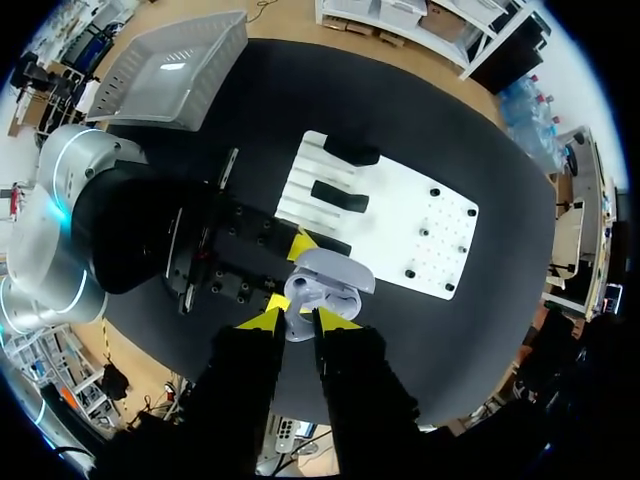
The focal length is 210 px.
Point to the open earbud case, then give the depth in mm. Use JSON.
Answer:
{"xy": [322, 284], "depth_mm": 122}

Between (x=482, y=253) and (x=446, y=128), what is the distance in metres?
0.22

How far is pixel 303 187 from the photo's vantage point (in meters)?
0.27

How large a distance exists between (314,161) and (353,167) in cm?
5.2

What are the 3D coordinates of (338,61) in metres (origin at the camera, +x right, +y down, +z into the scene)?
(0.052, -0.287, 0.264)

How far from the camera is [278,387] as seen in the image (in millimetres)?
291

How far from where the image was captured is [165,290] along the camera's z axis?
28.7 centimetres

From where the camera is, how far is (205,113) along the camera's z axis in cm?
27.2

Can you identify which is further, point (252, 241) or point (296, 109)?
point (296, 109)

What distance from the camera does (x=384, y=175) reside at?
0.26 metres

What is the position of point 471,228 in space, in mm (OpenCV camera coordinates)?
(260, -8, 260)

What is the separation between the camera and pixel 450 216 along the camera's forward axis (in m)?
0.26

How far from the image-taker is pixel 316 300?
4.90 inches

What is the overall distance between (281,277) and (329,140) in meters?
0.19

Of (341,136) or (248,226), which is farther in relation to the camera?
(341,136)

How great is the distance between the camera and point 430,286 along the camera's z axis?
267mm

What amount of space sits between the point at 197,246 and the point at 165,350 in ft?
1.13
